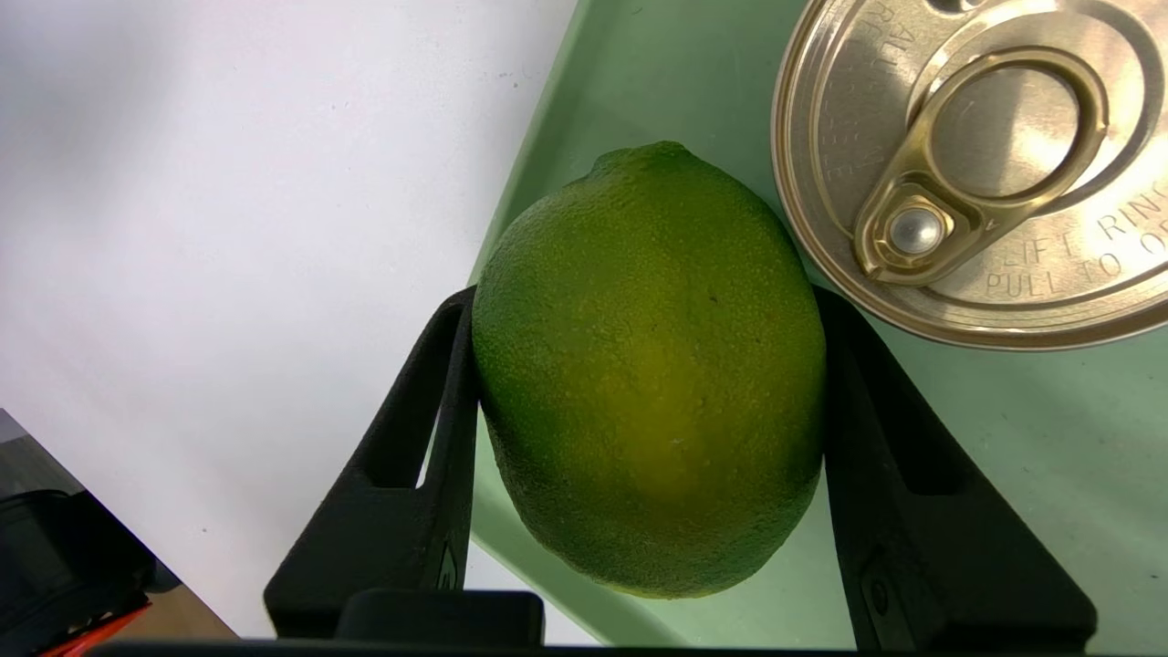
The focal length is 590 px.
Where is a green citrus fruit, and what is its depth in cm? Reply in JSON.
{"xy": [648, 364], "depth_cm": 8.6}
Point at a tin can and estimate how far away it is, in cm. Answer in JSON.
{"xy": [985, 164], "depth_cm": 8.2}
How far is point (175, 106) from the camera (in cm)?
20.0
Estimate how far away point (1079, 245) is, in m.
0.080
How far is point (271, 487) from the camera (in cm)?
23.4
